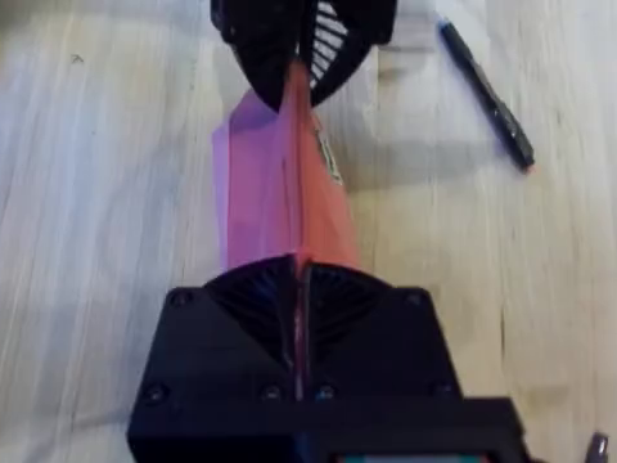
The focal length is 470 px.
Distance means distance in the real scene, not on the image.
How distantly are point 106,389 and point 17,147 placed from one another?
172 mm

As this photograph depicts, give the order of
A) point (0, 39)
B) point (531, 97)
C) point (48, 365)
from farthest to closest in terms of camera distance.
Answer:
point (531, 97)
point (0, 39)
point (48, 365)

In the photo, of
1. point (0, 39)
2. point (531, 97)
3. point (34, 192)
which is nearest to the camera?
point (34, 192)

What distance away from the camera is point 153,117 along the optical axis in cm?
33.0

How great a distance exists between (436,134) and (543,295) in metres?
0.138

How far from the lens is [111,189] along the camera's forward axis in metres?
0.314

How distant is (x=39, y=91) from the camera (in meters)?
0.323

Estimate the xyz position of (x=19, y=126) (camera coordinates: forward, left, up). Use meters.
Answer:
(0.316, 0.198, 0.072)

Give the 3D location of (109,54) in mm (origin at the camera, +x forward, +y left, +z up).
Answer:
(337, 145, 129)

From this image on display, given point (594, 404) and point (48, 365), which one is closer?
point (48, 365)

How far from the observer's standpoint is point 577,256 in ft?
1.143

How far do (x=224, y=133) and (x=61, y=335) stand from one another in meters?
0.167

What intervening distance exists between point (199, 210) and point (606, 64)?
0.349 metres

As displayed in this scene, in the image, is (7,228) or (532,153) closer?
(7,228)

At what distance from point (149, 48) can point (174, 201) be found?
0.120 metres

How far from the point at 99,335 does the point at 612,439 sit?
34.3 cm

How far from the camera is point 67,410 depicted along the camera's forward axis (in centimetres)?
28.0

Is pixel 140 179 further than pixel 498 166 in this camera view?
No

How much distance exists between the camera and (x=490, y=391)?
1.043ft

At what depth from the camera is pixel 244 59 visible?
0.787ft

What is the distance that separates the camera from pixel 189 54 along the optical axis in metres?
0.345

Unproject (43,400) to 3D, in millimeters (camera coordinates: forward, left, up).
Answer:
(279, 159, -102)

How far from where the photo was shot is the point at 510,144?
1.177 ft
